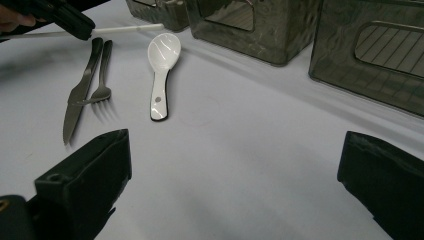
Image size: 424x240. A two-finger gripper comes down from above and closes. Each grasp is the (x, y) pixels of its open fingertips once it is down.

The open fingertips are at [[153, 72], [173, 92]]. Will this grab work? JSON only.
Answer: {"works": false, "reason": "finger_hits_object"}

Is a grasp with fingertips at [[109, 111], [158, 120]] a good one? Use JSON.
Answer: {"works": false, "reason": "slips"}

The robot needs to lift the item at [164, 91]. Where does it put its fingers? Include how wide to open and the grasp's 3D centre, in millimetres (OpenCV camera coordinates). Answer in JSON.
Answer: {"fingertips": [[137, 60], [191, 65]], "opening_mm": 80, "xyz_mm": [-60, -70, 264]}

